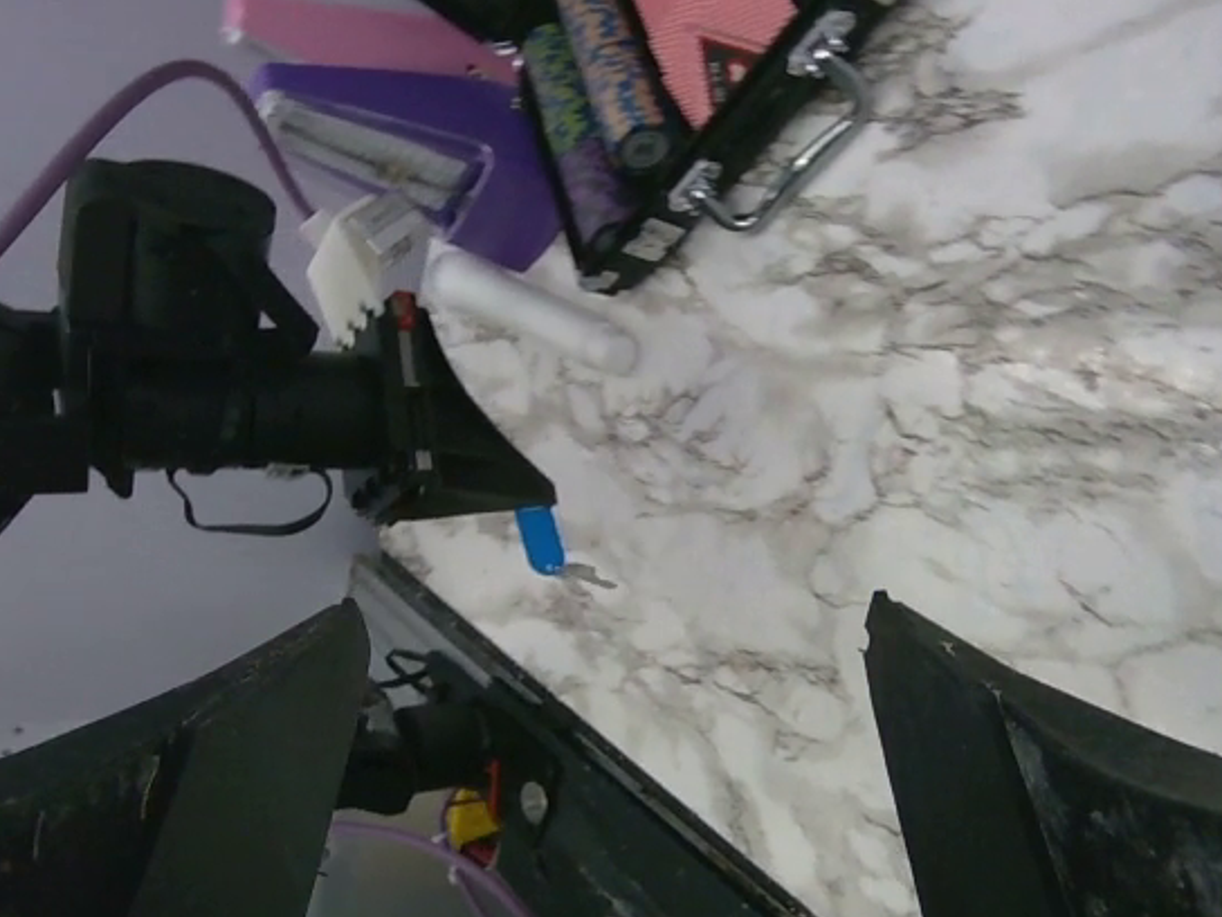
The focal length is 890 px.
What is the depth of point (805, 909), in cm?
43.4
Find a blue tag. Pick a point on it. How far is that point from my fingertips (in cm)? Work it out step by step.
Where the fingertips would meet: at (614, 616), depth ~ 14.9 cm
Blue tag: at (537, 522), depth ~ 47.1 cm
Forward = object depth - fingertip depth = 47.1 - 14.9 = 32.2 cm
Right of the fingertips ~ -5.4 cm
Down from the fingertips ~ -0.7 cm
Straight-line distance = sqrt(forward**2 + right**2 + down**2) = sqrt(32.2**2 + (-5.4)**2 + (-0.7)**2) = 32.7 cm
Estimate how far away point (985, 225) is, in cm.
37.6
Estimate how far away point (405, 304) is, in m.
0.42
